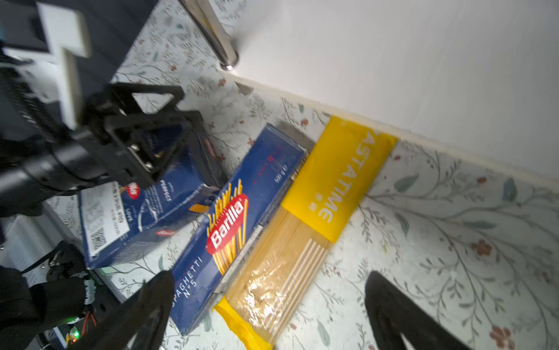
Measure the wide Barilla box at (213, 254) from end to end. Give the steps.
Physical span: about 26.4 cm
Edge pixels: (173, 320), (288, 136)
Span in pixels = sqrt((288 - 173)^2 + (320 - 136)^2) = 217 px
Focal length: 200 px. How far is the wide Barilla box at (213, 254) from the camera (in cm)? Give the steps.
Distance from the camera = focal length * physical span / span in pixels = 200 * 26.4 / 217 = 24.3 cm
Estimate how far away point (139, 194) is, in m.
0.259
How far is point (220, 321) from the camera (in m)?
0.265
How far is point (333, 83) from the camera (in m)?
0.224
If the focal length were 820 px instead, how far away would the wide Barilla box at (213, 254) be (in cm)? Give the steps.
Distance from the camera = focal length * physical span / span in pixels = 820 * 26.4 / 217 = 99.8 cm
